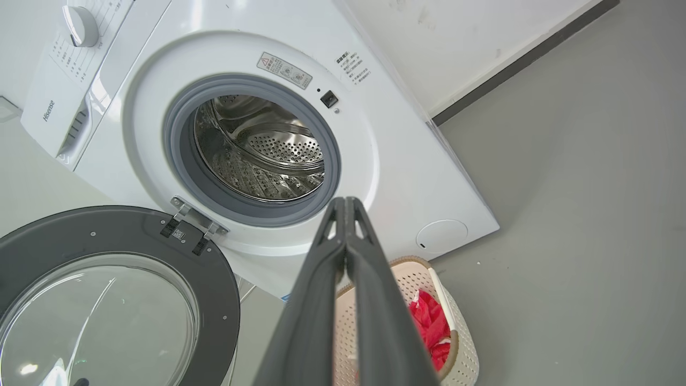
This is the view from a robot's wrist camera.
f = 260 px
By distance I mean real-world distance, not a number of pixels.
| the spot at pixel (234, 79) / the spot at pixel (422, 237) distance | 0.489 m |
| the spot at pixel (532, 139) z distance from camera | 0.708 m |
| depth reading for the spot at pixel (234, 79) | 0.421 m |
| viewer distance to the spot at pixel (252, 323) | 1.109 m |
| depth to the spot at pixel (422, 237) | 0.603 m |
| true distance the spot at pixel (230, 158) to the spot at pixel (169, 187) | 0.311 m |
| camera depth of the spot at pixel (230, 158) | 0.869 m |
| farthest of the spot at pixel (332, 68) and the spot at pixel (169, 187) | the spot at pixel (169, 187) |
